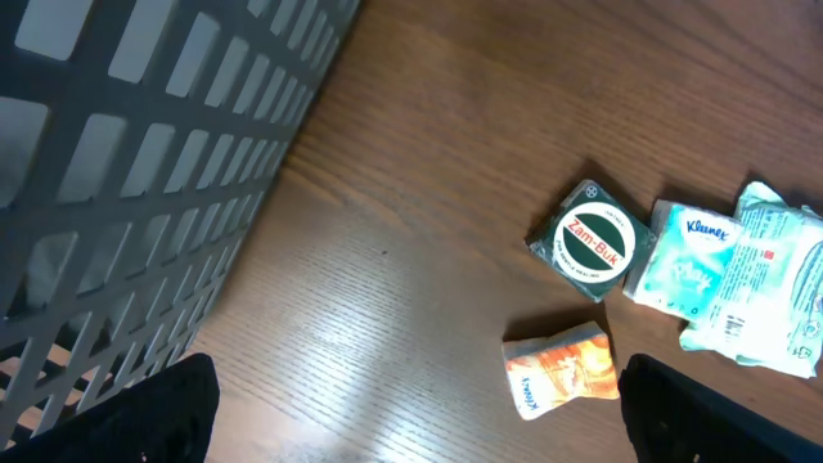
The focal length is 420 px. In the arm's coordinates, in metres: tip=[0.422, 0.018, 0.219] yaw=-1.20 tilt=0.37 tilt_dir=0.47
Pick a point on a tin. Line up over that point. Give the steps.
Tin: at (592, 242)
Going straight down, the gripper lands at: (424, 250)
Offset right in the image ~ 0.115 m
Offset up in the image ~ 0.010 m
Image right, in the arm's axes = (cos(yaw), sin(yaw)) = (cos(-1.20), sin(-1.20)) = (0.362, -0.932)
Image up, in the arm's axes = (-sin(yaw), cos(yaw)) = (0.932, 0.362)
Move = offset right * image right + offset up * image up = 0.115 * (0.362, -0.932) + 0.010 * (0.932, 0.362) = (0.051, -0.104) m
Target = tip + move = (0.422, 0.018) + (0.051, -0.104) = (0.473, -0.086) m
Length of the move = sqrt(0.051**2 + (-0.104)**2) = 0.116 m
Lined up to begin with (within 0.02 m)? 0.116 >= 0.02, so no
